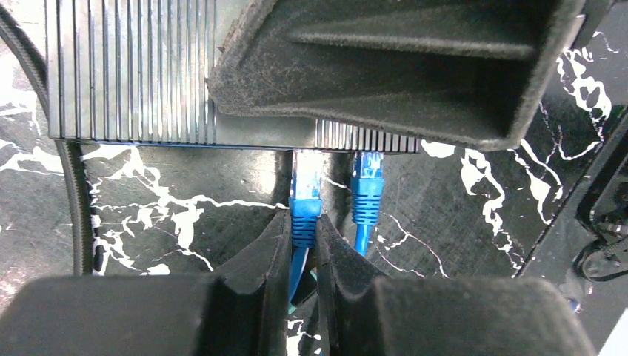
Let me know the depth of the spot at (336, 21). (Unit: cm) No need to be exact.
about 7 cm
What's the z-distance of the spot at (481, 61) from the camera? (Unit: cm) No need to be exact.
about 7 cm
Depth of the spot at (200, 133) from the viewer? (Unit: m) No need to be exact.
about 0.11 m
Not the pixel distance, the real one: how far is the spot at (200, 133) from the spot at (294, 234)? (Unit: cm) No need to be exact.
about 6 cm
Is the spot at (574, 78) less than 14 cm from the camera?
no
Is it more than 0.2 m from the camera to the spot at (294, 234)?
no
